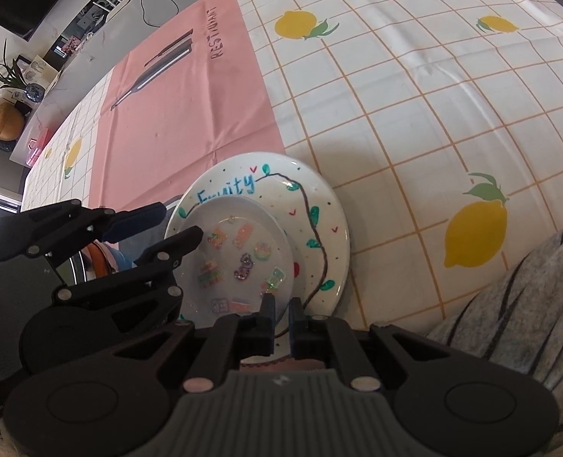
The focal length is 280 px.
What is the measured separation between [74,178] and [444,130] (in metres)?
0.510

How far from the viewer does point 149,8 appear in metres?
1.100

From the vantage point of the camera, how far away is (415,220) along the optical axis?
0.543 ft

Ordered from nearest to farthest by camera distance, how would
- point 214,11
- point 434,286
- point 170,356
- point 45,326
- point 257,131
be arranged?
point 170,356 < point 45,326 < point 434,286 < point 257,131 < point 214,11

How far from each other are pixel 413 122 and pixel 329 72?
0.089 metres

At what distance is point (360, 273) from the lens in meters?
0.173

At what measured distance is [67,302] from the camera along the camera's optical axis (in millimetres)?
100

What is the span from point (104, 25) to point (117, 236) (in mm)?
1754

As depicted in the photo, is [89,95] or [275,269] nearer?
[275,269]

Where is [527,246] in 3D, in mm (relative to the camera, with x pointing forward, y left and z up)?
(129, -154, -10)

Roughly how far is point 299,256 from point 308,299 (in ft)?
0.087

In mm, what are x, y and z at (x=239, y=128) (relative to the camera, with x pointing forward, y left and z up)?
(242, 38, 89)

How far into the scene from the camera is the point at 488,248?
0.463 ft

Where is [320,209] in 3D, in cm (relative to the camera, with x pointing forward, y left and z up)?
(17.4, -2.4, 1.2)

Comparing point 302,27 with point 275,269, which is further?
point 302,27

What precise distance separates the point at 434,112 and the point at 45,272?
0.857ft

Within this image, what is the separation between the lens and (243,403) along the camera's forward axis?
0.049m

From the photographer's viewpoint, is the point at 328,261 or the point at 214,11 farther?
the point at 214,11

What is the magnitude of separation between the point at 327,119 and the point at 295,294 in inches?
5.26

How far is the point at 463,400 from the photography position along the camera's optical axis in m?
0.043

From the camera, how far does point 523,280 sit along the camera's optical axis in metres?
0.088

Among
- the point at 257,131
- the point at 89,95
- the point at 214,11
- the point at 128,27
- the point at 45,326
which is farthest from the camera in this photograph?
the point at 128,27

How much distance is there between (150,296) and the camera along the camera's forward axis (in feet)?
0.401
